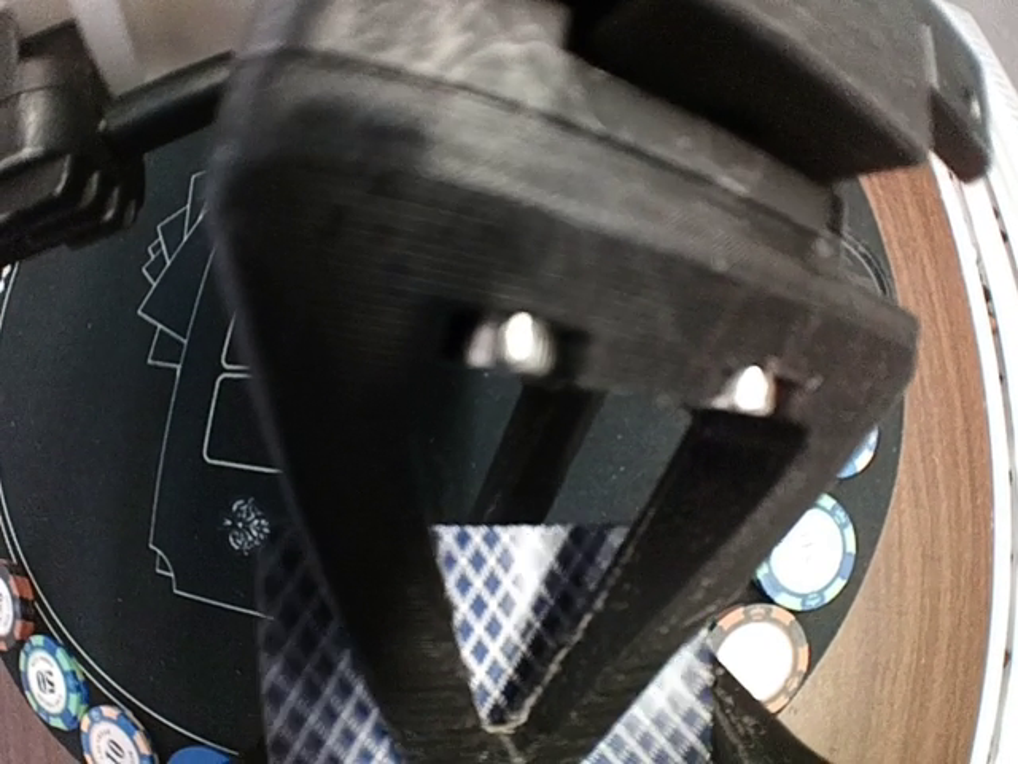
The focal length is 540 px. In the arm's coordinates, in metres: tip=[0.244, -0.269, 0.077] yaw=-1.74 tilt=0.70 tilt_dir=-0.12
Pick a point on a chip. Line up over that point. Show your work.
Chip: at (757, 640)
Going straight down, the gripper lands at: (529, 676)
Offset right in the image ≈ 0.070 m
Offset up in the image ≈ -0.007 m, after correcting for the viewing angle (in raw pixels, the point is above the landing spot)
Image right, in the arm's axes = (cos(yaw), sin(yaw)) = (cos(-1.74), sin(-1.74)) = (-0.168, -0.986)
Image up, in the arm's axes = (-sin(yaw), cos(yaw)) = (0.986, -0.168)
Move = offset right × image right + offset up × image up = 0.070 × (-0.168, -0.986) + (-0.007) × (0.986, -0.168) = (-0.019, -0.068) m
New position = tip + move = (0.244, -0.269) + (-0.019, -0.068) = (0.225, -0.337) m
Length of the move = √((-0.019)² + (-0.068)²) = 0.071 m
Lined up to begin with (within 0.02 m)? 0.071 ≥ 0.02, so no
